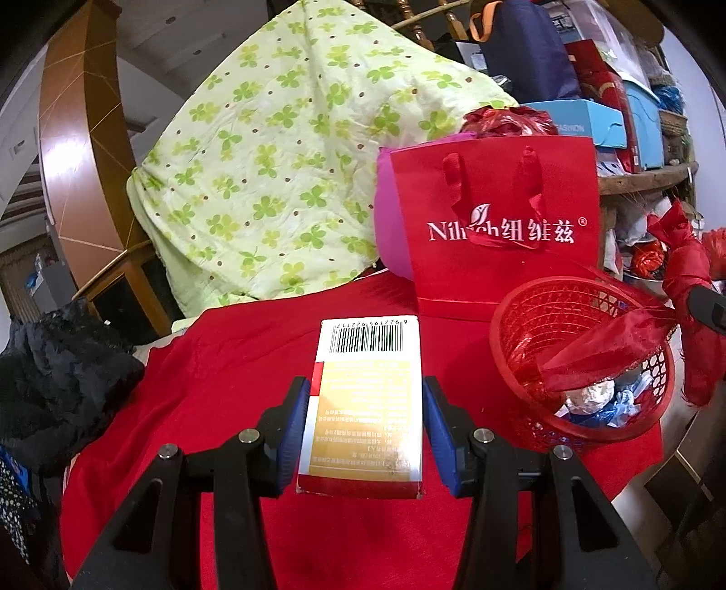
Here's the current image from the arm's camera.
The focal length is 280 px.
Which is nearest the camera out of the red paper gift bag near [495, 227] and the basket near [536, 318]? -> The basket
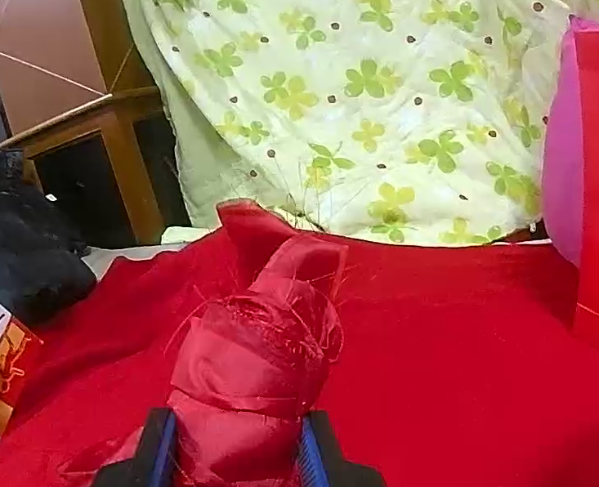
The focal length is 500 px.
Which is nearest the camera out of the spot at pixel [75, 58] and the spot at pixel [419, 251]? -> The spot at pixel [419, 251]
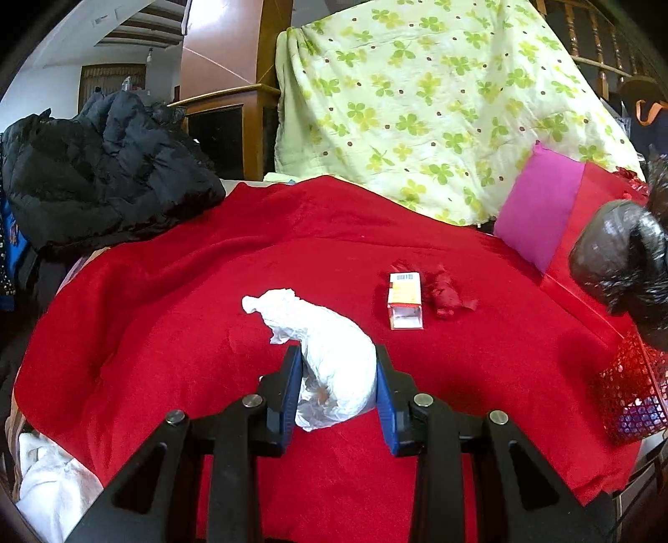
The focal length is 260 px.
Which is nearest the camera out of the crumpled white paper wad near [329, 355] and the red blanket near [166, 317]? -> The crumpled white paper wad
